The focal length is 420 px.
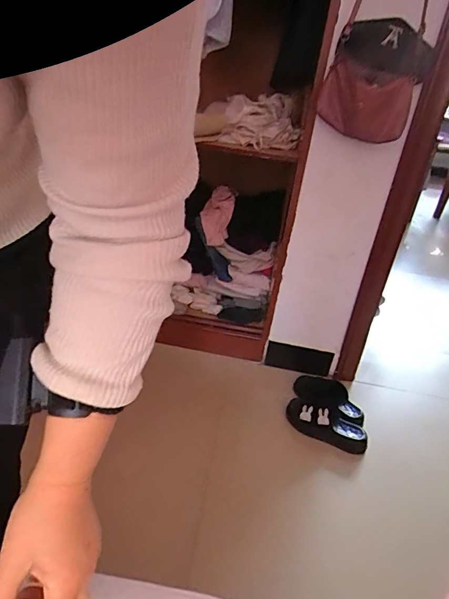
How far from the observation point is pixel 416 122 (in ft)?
3.60

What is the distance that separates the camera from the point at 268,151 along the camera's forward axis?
1.29 meters

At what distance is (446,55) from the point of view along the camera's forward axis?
1.02 m

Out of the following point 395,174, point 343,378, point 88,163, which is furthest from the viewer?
point 343,378

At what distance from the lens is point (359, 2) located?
3.198 ft

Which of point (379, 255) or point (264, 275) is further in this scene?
point (264, 275)

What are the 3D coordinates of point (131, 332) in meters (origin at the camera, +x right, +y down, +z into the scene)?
(-0.070, 0.025, 0.316)

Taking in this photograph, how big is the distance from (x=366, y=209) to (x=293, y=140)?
1.035 feet

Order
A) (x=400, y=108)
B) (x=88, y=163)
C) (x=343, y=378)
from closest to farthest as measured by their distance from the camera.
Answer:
(x=88, y=163)
(x=400, y=108)
(x=343, y=378)

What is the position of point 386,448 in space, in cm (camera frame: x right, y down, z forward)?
(59.5, 54.4, 153.8)

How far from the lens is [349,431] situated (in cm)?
122.4

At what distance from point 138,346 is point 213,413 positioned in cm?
108.5

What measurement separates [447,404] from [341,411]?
0.40 meters

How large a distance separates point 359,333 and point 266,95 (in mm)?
899

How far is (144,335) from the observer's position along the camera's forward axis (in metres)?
0.33

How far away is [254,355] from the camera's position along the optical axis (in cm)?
150.6

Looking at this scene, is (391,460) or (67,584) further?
(391,460)

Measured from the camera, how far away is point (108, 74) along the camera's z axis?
0.23 meters

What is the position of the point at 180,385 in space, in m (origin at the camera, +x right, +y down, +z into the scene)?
(-0.150, 0.295, 1.438)

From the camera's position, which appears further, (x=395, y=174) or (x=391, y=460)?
(x=391, y=460)

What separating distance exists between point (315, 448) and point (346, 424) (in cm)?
12.0

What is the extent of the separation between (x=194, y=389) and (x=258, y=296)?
1.457 ft

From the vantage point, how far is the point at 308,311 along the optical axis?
4.905ft
